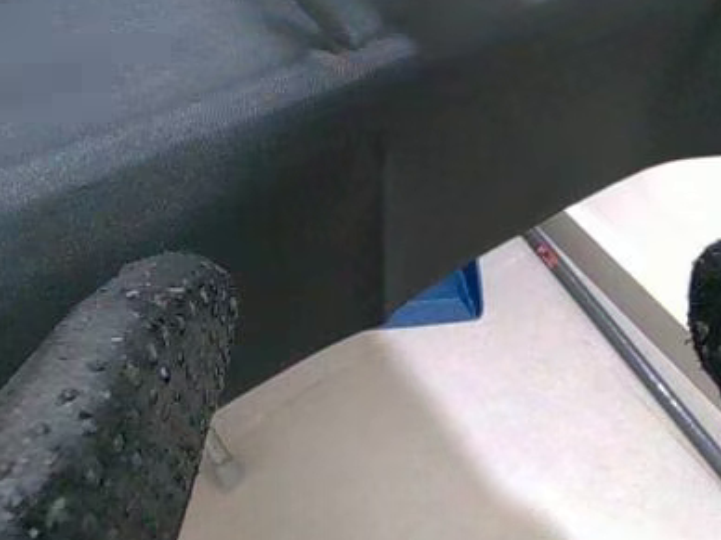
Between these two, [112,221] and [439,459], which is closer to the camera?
[112,221]

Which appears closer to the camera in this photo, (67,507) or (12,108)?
(67,507)

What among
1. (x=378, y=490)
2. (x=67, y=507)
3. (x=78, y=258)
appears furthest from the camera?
(x=378, y=490)

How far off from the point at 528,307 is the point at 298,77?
2.608ft

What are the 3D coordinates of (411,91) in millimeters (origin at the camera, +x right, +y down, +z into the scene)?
(16, -56, 236)

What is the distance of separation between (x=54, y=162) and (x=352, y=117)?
0.273 ft

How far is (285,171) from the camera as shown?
0.744 ft

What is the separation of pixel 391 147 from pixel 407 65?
0.027m

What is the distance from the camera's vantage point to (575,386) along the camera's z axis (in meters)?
0.909

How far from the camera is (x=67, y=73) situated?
0.217 m

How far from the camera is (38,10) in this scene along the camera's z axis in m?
0.232

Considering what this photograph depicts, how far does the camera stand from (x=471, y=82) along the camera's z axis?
0.247m

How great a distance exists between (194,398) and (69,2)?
19.0 cm

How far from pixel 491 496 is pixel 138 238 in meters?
0.694

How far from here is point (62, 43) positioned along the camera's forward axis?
0.224 meters

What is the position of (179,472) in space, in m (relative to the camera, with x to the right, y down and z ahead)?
(-0.018, 0.021, 0.081)

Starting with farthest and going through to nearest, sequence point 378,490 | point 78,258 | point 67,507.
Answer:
point 378,490
point 78,258
point 67,507

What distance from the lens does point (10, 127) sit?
204mm

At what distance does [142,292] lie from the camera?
0.083m

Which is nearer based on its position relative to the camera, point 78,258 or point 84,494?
point 84,494

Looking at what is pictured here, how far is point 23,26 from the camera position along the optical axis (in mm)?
227

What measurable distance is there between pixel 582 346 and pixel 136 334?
0.925 metres

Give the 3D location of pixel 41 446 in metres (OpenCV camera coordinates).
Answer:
(-0.025, 0.014, 0.064)
